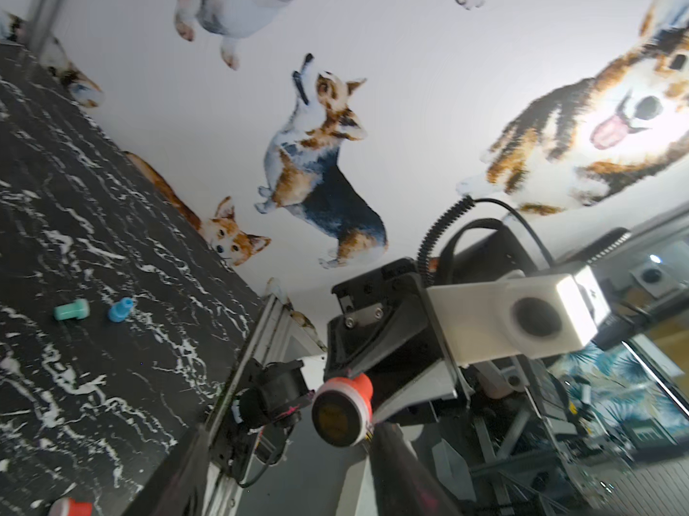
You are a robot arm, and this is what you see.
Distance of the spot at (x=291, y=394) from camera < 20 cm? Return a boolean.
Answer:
False
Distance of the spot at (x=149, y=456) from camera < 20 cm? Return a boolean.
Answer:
False
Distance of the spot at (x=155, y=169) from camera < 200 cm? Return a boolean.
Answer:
True
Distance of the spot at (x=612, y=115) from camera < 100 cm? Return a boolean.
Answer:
True
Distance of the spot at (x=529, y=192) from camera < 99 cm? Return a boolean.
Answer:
True
